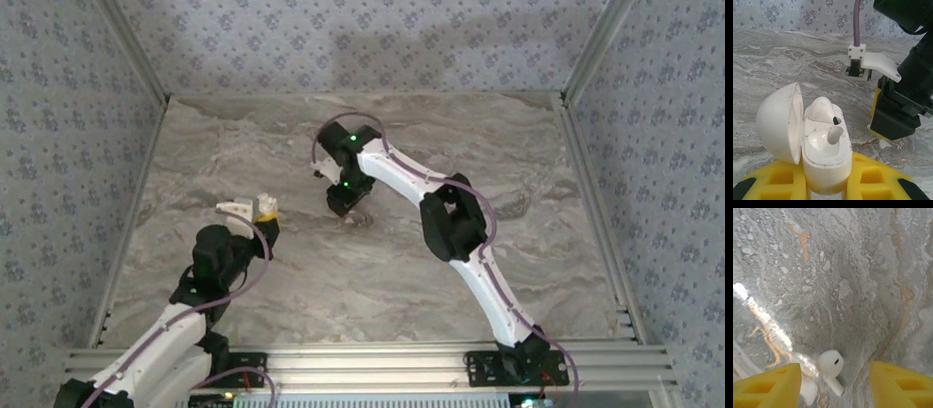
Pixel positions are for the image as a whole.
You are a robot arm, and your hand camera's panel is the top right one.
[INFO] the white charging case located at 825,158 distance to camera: 0.060 m.
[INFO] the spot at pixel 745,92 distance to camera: 0.281 m.
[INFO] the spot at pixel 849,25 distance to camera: 0.586 m.
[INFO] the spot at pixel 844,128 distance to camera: 0.077 m.
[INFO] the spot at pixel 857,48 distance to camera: 0.198 m.
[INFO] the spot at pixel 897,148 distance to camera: 0.280 m.
